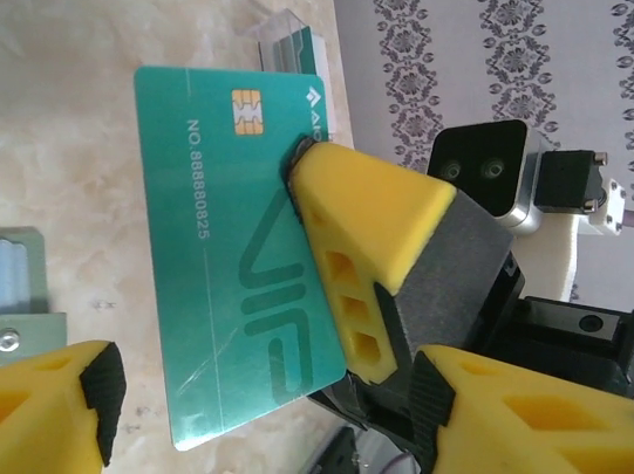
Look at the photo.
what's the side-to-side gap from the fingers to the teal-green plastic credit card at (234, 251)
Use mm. left 7 millimetres
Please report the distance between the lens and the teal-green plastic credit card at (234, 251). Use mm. 109 millimetres
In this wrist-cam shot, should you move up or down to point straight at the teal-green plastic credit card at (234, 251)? up
